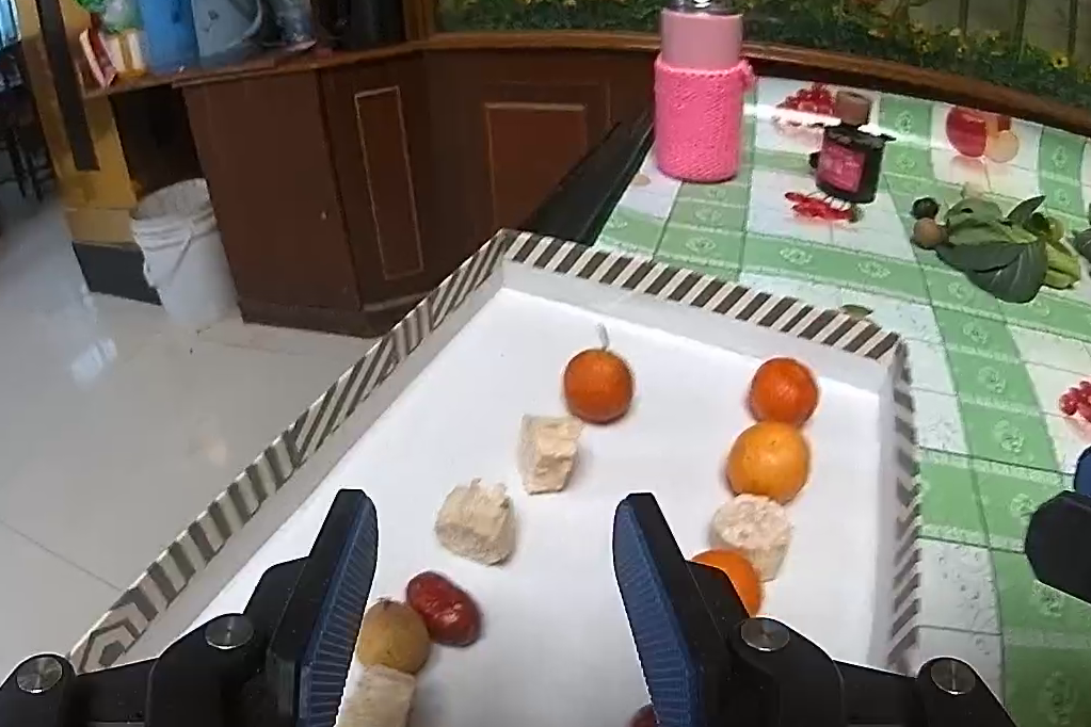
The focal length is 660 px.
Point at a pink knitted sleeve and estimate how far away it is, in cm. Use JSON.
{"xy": [701, 107], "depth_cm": 48.8}
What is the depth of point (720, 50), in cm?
46.0
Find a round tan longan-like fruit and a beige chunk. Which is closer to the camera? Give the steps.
Round tan longan-like fruit: pixel (391, 634), depth ≈ 18.1 cm
Beige chunk: pixel (477, 522), depth ≈ 21.5 cm
Depths: 18.1 < 21.5
Closer: round tan longan-like fruit
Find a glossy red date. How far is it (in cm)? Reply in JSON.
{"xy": [443, 608], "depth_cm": 19.5}
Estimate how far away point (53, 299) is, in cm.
205.0
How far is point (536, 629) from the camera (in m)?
0.20
